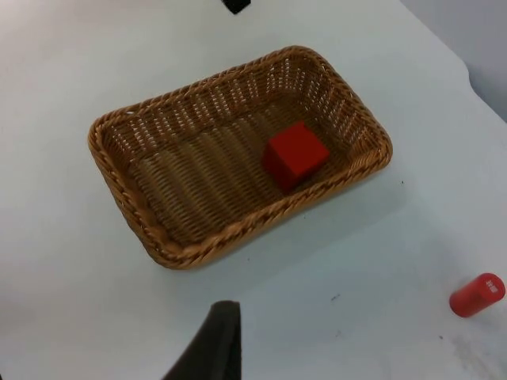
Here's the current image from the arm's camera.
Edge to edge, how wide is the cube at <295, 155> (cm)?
Roughly 6.5 cm.

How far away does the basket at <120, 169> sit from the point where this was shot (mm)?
Roughly 497 mm.

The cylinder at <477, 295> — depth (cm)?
Roughly 47.2 cm.

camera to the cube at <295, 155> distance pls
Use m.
Roughly 0.509 m.

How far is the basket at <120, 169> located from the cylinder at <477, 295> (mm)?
Roughly 376 mm.

